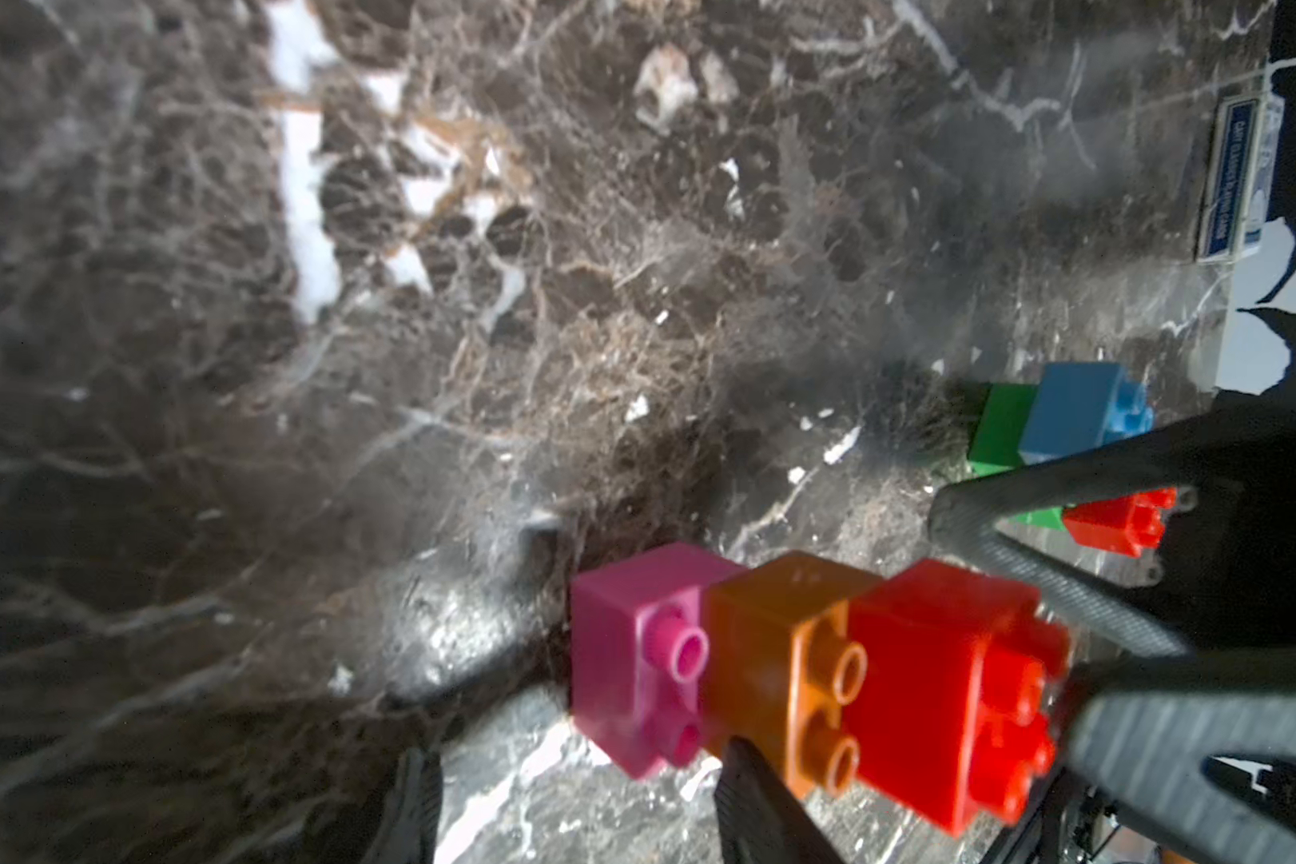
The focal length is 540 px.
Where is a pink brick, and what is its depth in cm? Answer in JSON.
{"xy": [638, 637], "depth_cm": 9.3}
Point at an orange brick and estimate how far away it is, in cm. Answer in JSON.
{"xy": [781, 680], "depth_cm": 8.6}
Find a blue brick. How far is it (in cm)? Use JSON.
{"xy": [1090, 410], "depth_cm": 17.1}
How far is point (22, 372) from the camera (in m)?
0.062
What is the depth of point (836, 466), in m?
0.157
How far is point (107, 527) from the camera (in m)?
0.068
